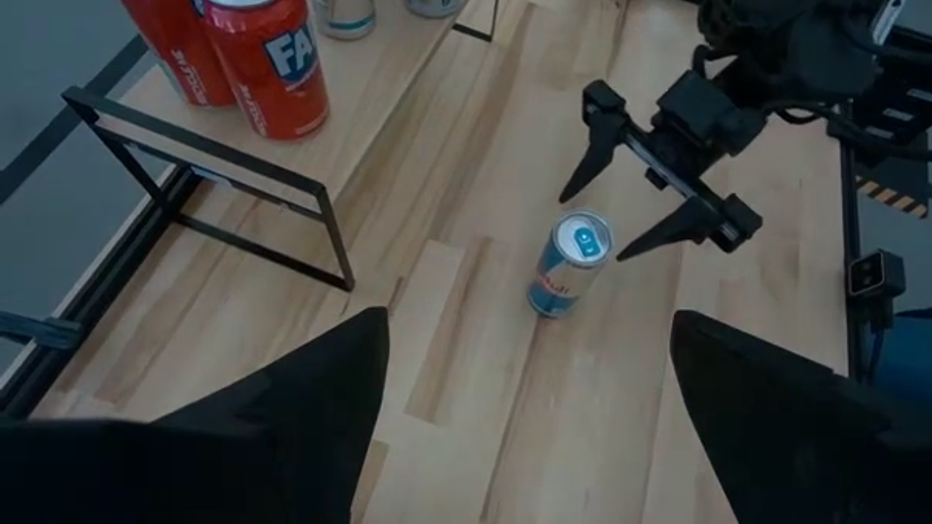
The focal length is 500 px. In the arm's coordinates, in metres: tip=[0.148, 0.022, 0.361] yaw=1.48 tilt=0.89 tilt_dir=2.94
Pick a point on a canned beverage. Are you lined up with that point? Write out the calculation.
Canned beverage: pixel (578, 246)
Spot straight below the gripper: (454, 490)
Error right in the image ≈ 0.084 m
Error up in the image ≈ 0.168 m
Image right, in the arm's axes = (cos(yaw), sin(yaw)) = (cos(1.48), sin(1.48)) = (0.091, 0.996)
Image up, in the arm's axes = (-sin(yaw), cos(yaw)) = (-0.996, 0.091)
Move = error right × image right + error up × image up = 0.084 × (0.091, 0.996) + 0.168 × (-0.996, 0.091) = (-0.160, 0.099) m
New position = tip + move = (0.148, 0.022) + (-0.160, 0.099) = (-0.012, 0.121) m
Length of the move = √((-0.160)² + 0.099²) = 0.188 m
Lined up (within 0.02 m)? 0.188 ≥ 0.02, so no
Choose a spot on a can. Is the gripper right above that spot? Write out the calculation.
Can: pixel (255, 13)
Spot straight below the gripper: (454, 490)
Error right in the image ≈ -0.143 m
Error up in the image ≈ 0.229 m
Image right, in the arm's axes = (cos(yaw), sin(yaw)) = (cos(1.48), sin(1.48)) = (0.091, 0.996)
Image up, in the arm's axes = (-sin(yaw), cos(yaw)) = (-0.996, 0.091)
Move = error right × image right + error up × image up = -0.143 × (0.091, 0.996) + 0.229 × (-0.996, 0.091) = (-0.241, -0.122) m
New position = tip + move = (0.148, 0.022) + (-0.241, -0.122) = (-0.093, -0.100) m
Length of the move = √((-0.241)² + (-0.122)²) = 0.270 m
Lined up (within 0.02 m)? 0.270 ≥ 0.02, so no
